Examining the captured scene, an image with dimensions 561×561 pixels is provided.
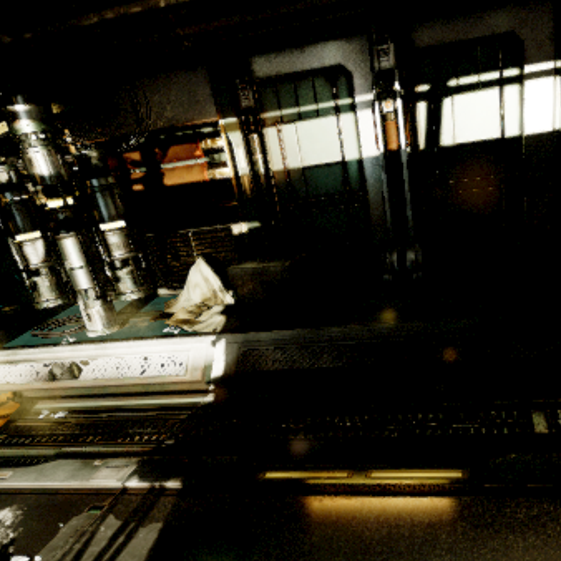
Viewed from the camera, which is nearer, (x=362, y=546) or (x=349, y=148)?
(x=362, y=546)

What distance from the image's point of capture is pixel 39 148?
19.7 feet

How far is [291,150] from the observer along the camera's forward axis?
6.74 m

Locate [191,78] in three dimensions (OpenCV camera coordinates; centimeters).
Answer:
(-96, -226, 687)

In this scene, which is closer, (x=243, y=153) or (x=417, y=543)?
(x=417, y=543)

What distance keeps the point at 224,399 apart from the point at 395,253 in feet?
8.78

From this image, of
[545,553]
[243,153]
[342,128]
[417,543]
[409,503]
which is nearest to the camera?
[545,553]

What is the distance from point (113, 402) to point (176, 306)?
1676 millimetres

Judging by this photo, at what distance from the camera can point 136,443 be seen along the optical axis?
4.51m

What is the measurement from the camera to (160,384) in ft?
18.3

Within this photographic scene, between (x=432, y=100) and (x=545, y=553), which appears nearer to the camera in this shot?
(x=545, y=553)

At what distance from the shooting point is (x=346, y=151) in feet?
21.4

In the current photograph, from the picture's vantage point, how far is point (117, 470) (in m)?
4.13

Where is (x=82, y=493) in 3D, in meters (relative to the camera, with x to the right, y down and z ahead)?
(-1.47, 1.61, 3.99)

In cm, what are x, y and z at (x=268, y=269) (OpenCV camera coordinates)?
(-10, -8, 605)

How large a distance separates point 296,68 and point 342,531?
16.9ft

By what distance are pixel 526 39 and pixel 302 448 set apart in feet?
15.5

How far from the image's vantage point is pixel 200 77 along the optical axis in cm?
683

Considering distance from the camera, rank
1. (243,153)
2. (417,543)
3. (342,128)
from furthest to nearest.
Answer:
(243,153) > (342,128) > (417,543)

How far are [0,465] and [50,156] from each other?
309cm

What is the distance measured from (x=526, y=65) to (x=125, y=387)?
211 inches

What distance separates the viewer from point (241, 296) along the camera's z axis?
20.8ft

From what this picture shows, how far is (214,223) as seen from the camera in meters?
7.28
